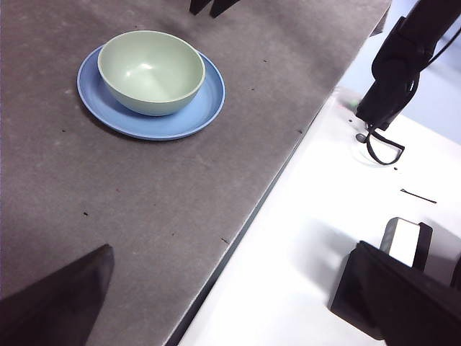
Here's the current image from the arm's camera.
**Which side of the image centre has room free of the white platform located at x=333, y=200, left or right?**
left

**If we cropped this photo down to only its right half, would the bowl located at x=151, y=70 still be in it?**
no

